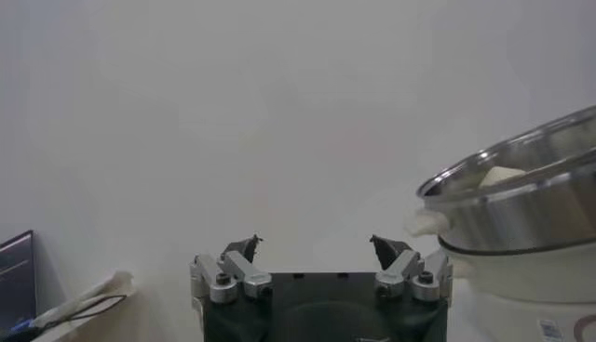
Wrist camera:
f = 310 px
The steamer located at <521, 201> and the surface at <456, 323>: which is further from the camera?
surface at <456, 323>

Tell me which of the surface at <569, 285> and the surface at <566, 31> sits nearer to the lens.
surface at <569, 285>

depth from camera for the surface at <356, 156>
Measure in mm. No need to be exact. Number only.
688

